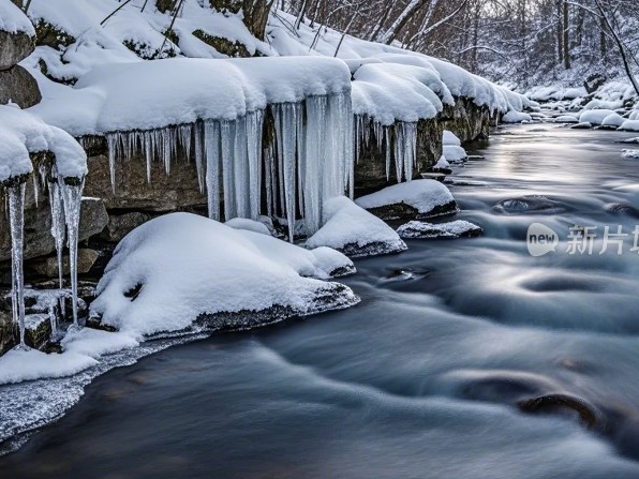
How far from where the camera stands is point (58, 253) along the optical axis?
12.9 ft

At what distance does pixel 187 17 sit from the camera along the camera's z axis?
22.9ft

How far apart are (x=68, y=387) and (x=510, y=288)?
3.11m

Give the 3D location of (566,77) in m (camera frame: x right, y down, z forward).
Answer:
(12.41, -8.13, 33.52)

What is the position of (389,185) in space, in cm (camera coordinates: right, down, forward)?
(75, -57, 714)

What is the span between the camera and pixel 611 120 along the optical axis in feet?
57.4

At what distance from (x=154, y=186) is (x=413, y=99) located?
122 inches

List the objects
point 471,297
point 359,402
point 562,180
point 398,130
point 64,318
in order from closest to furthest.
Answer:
point 359,402
point 64,318
point 471,297
point 398,130
point 562,180

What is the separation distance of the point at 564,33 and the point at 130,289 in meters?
32.2

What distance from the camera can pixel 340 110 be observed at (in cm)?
599

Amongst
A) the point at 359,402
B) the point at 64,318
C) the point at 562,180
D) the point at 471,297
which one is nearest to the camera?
the point at 359,402

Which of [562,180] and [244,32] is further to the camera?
[562,180]

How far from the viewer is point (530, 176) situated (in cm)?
956

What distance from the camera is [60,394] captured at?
3.21 meters

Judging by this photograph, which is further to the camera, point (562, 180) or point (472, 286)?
point (562, 180)

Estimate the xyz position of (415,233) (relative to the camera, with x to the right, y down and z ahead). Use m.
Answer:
(0.89, -0.06, 6.22)

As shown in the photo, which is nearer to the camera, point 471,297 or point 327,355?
point 327,355

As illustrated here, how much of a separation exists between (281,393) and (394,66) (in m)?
5.58

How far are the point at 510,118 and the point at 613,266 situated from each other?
52.5 feet

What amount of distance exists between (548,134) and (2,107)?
14.4m

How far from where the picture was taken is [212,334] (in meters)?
4.00

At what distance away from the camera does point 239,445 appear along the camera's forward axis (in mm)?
2921

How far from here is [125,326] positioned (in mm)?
3877
